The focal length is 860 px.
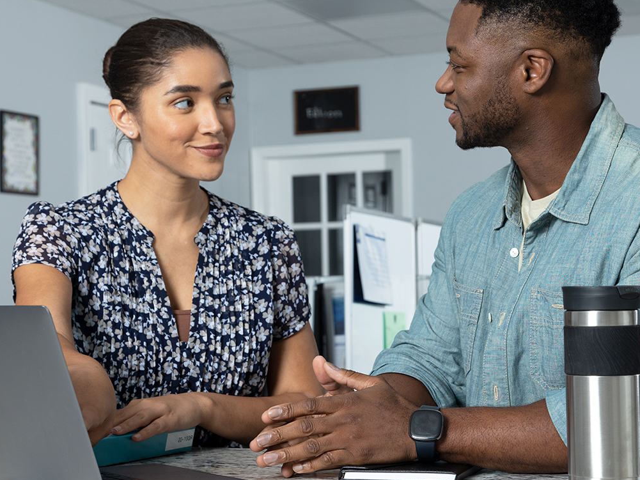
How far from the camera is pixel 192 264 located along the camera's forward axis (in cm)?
161

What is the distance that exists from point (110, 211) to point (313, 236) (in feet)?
15.7

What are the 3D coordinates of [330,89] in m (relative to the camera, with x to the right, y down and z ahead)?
(0.08, -1.10, 6.24)

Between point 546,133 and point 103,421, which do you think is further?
point 546,133

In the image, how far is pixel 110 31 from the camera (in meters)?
5.00

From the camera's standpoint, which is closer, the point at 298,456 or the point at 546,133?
the point at 298,456

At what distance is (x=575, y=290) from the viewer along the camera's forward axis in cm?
88

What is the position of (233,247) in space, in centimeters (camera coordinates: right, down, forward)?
(-17, 1, 164)

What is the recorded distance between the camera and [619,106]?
5.53 metres

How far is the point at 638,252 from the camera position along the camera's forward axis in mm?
1139

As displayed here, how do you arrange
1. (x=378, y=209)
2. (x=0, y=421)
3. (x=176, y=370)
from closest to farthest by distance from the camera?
(x=0, y=421), (x=176, y=370), (x=378, y=209)

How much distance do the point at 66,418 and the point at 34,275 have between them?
0.56m

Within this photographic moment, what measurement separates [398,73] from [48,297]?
4.98 metres

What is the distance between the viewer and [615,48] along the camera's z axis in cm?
556

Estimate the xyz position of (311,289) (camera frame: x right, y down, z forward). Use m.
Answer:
(-0.04, 0.23, 3.95)

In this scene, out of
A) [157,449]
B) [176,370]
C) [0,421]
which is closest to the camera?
[0,421]

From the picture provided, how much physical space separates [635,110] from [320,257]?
2366mm

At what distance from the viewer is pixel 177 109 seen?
5.06 ft

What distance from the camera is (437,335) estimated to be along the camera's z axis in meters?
1.48

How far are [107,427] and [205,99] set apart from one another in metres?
0.66

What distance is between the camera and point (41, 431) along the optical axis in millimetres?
943

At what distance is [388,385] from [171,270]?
1.83 ft

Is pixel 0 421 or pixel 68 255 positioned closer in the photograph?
pixel 0 421
